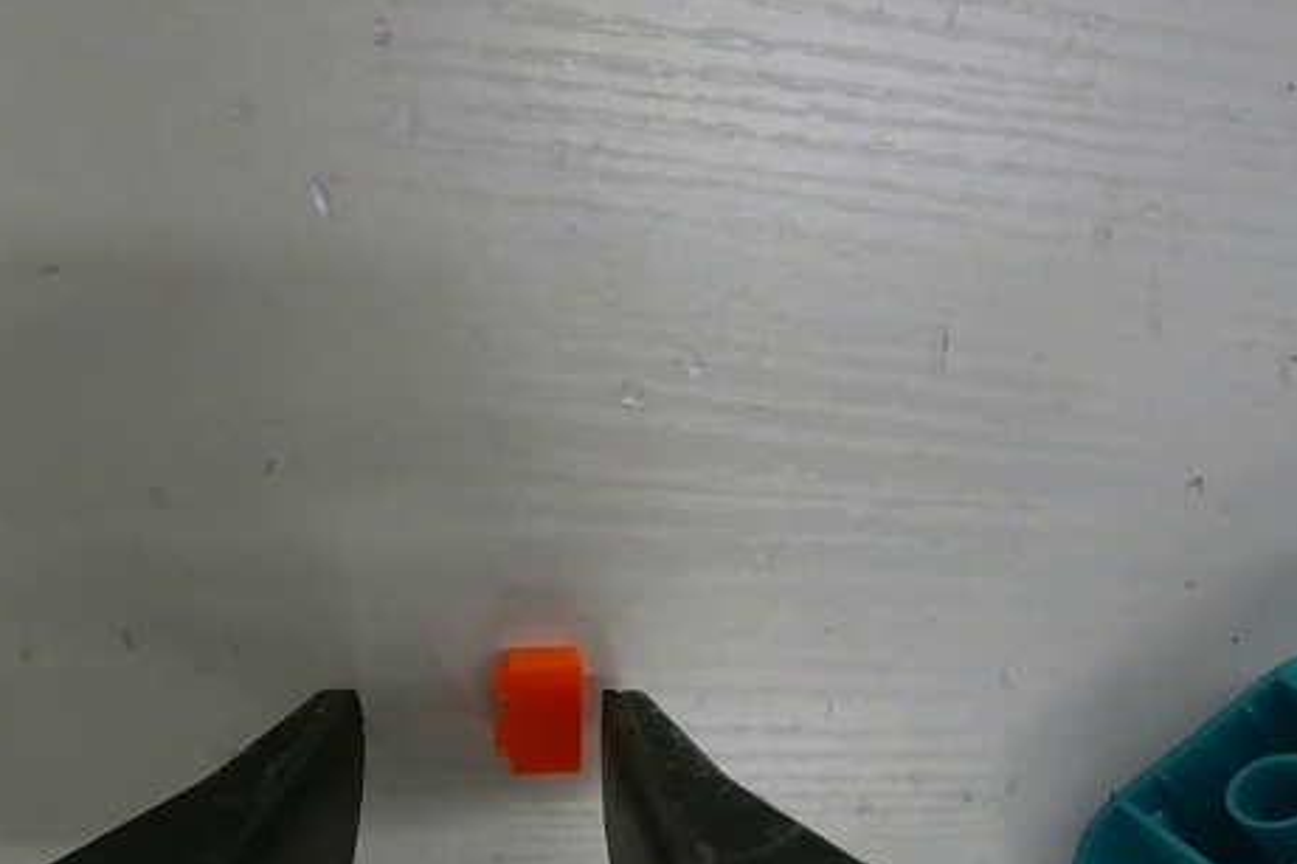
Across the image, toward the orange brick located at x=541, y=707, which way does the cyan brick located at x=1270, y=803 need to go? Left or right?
left
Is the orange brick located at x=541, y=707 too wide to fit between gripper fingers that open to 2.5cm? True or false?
false
